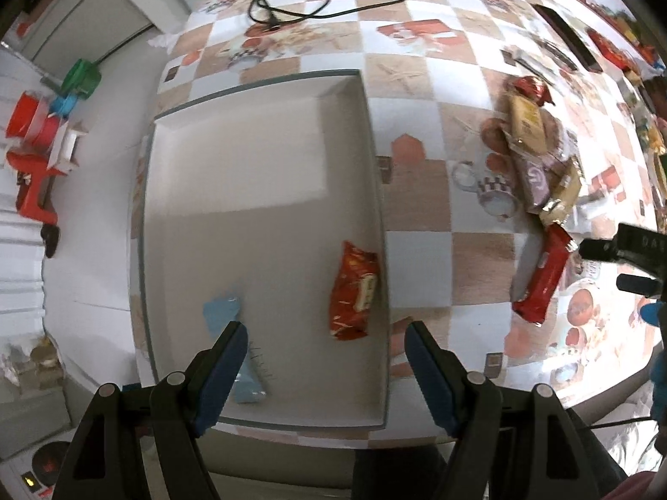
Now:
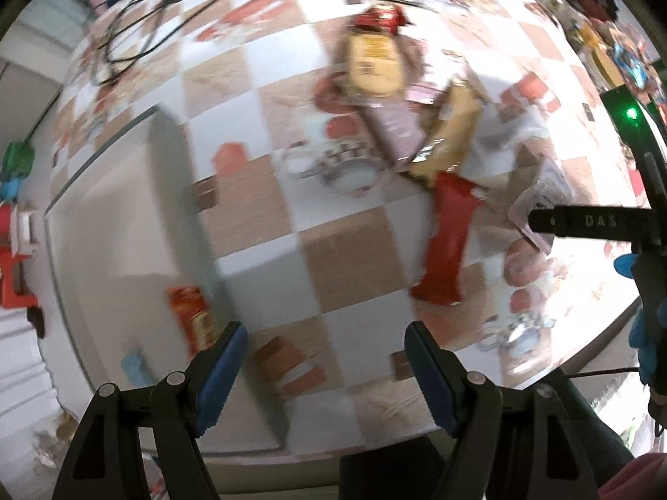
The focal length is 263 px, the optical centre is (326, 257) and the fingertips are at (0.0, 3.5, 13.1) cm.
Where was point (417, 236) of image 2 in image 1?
[528, 264]
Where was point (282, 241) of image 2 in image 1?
[440, 235]
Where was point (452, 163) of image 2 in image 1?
[561, 219]
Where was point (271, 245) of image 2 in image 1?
[431, 235]
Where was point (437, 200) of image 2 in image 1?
[546, 242]
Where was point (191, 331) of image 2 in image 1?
[354, 289]
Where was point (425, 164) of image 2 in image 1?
[547, 214]
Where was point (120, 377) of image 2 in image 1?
[195, 321]
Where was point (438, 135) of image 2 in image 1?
[557, 196]
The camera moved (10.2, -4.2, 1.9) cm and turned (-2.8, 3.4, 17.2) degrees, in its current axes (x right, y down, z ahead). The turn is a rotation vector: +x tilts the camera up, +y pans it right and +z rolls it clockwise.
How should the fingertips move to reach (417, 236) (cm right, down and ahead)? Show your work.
Match in image 1: (528, 264)
Lens distortion: too large to triangulate
Depth by eye ~ 18.2 cm
Right of the camera ~ 6.6 cm
Down from the camera ~ -1.6 cm
From the fingertips = (right, down, depth) - fingertips = (6.6, -1.6, 18.2) - (0.0, 3.5, 13.1) = (6.6, -5.1, 5.1) cm
Between the fingers? no
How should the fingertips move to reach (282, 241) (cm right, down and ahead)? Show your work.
Match in image 1: (440, 235)
Lens distortion: small
Without the rotation = (440, 235) rotated by (2.8, -3.4, -17.2) degrees = (410, 193)
Parallax in x = 410 - 282 = 128 px
Pixels from centre = 410 - 326 = 84 px
Depth = (focal length * move right - pixels from centre * move ahead) / parallax = (263 * 10.2 - 84 * 1.9) / 128 = (2682.6 - 159.6) / 128 = 2523 / 128 = 19.7 cm
Right of the camera = (x - centre x) * depth / focal length = (282 - 326) * 19.7 / 263 = -3.3 cm
Down from the camera = (y - centre y) * depth / focal length = (241 - 257) * 19.7 / 263 = -1.2 cm
From the fingertips = (right, down, depth) - fingertips = (-3.3, -1.2, 19.7) - (0.0, 3.5, 13.1) = (-3.3, -4.7, 6.6) cm
Between the fingers? no
